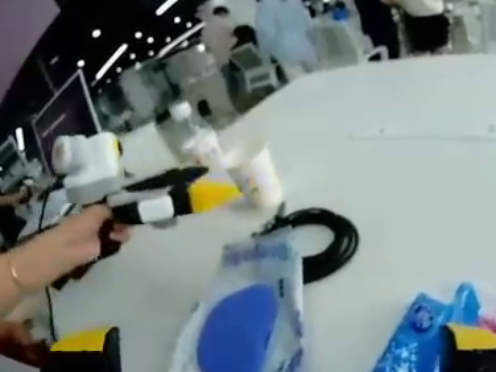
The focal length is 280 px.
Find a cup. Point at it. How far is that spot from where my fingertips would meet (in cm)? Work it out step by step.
Where the fingertips would meet: pixel (300, 322), depth: about 12.8 cm
Cup: pixel (249, 166), depth: about 36.4 cm
Forward = object depth - fingertip depth = 36.4 - 12.8 = 23.6 cm
Right of the fingertips: about -4.7 cm
Down from the fingertips: about -11.0 cm
Distance = sqrt(forward^2 + right^2 + down^2) = sqrt(23.6^2 + (-4.7)^2 + (-11.0)^2) = 26.5 cm
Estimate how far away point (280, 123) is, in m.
0.677
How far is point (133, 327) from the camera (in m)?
0.304
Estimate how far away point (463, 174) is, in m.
0.290
